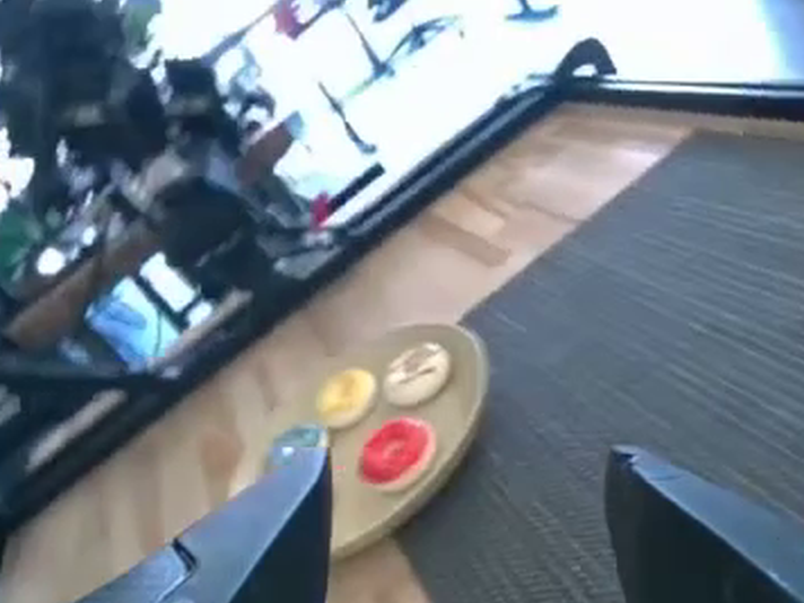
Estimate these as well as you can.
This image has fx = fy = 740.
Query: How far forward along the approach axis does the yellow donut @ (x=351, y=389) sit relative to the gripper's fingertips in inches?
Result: 15.4 inches along the approach axis.
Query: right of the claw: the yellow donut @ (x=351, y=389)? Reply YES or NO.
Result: NO.
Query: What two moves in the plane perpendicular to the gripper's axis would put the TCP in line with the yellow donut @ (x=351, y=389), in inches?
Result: You'd move 2.2 inches left and 5.6 inches down.
